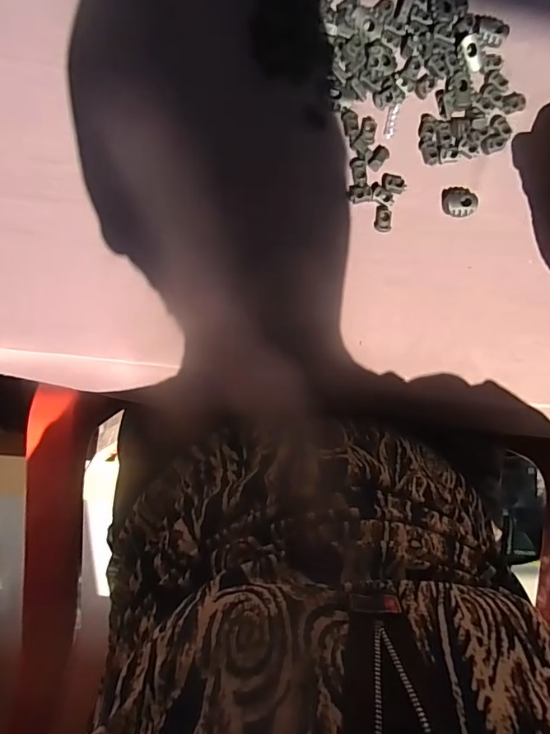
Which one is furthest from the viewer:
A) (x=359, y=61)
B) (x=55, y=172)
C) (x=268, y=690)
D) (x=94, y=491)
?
(x=94, y=491)

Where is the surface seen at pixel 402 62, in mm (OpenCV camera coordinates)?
(86, -204, 322)

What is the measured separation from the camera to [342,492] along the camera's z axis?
0.996 feet

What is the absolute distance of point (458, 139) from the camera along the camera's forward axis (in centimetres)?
32.7

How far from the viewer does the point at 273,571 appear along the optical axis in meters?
0.259

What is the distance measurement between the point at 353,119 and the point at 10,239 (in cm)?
25.4

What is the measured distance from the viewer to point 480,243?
33.4 cm

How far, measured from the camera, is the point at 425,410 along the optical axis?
0.404 m

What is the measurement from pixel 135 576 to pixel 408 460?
0.706 ft

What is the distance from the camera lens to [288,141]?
332 mm

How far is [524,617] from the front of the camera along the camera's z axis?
23.5cm

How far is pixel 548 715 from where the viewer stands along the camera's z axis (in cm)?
18.3

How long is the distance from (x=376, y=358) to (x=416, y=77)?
192 millimetres

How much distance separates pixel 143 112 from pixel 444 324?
0.248 meters

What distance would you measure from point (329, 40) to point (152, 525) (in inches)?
13.90

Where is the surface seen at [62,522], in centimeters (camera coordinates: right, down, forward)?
(-15.6, 11.6, 34.9)

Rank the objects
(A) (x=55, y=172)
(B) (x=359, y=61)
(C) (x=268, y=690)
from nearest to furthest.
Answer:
(C) (x=268, y=690), (B) (x=359, y=61), (A) (x=55, y=172)

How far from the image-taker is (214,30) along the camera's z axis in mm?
318

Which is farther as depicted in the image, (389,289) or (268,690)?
(389,289)

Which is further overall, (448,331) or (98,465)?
(98,465)

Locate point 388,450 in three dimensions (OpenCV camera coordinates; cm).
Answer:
(8.6, 6.3, 34.6)

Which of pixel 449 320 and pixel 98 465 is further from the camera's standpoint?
pixel 98 465

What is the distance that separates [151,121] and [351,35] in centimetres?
14.3
